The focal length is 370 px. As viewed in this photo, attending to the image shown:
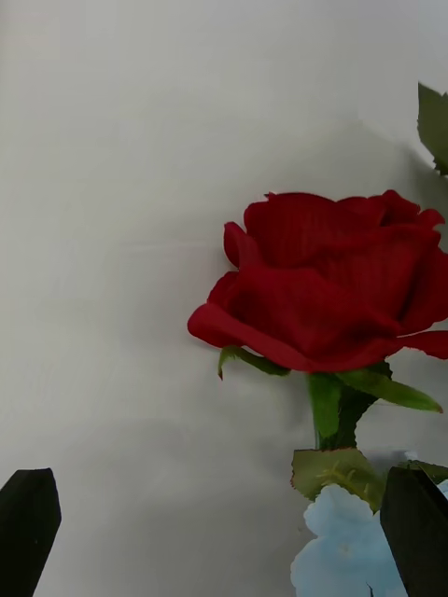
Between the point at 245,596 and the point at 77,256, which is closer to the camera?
the point at 77,256

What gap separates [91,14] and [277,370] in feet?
0.558

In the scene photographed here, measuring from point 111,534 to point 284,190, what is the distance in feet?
0.599

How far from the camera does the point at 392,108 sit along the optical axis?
0.556ft

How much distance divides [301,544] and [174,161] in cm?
20.1

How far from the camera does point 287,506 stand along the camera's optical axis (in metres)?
0.187

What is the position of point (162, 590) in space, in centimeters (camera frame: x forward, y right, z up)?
(18.2, -3.0, -14.7)

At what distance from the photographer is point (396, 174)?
0.570ft

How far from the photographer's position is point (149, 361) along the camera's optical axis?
167 millimetres

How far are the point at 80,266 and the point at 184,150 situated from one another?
6.7 cm

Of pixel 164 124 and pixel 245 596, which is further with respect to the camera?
pixel 245 596

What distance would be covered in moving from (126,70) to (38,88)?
3.6 centimetres

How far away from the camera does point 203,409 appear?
0.173 meters

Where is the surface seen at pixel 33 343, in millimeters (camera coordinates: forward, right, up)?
(158, -82, -20)

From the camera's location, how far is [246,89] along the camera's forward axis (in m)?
0.159

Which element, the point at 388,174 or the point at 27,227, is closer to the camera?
the point at 27,227

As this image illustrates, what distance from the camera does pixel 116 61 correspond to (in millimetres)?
150

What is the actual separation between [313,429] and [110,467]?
0.327 ft

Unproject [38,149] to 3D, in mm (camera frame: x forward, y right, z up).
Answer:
(149, -75, 62)

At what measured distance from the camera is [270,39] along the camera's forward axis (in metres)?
0.158

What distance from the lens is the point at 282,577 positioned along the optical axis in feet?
0.628
